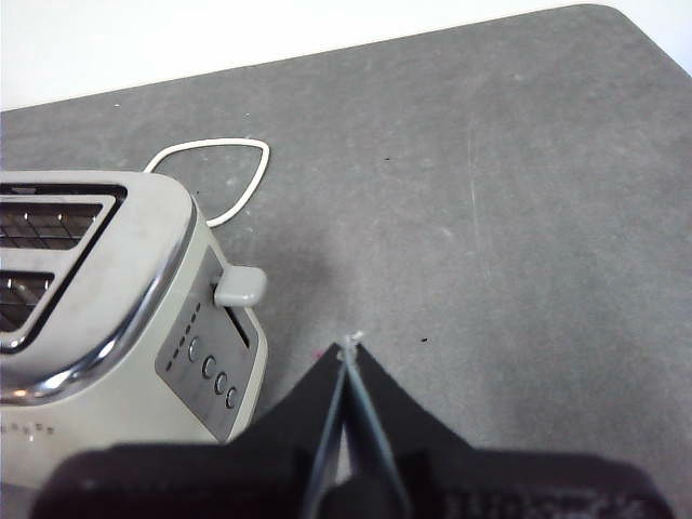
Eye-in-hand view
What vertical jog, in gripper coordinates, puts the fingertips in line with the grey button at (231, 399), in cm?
13.1 down

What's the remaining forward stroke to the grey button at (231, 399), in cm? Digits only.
15.2

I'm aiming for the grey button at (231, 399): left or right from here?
left

